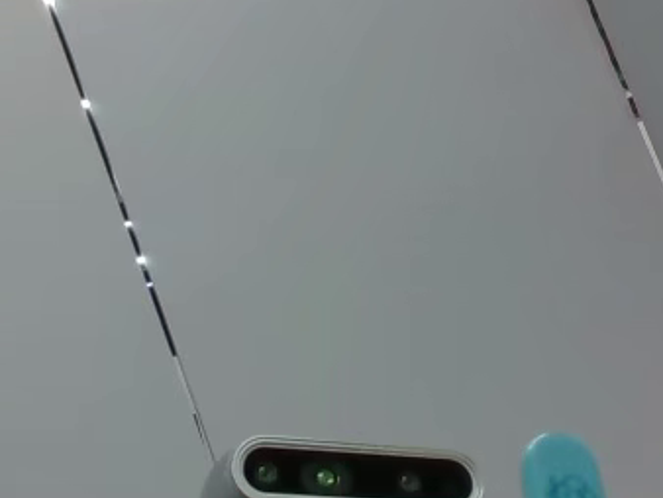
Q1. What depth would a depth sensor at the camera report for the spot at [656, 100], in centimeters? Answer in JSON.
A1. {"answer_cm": 91.7}

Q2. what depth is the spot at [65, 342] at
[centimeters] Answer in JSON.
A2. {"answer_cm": 85.3}

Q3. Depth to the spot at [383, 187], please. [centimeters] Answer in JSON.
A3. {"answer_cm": 90.9}

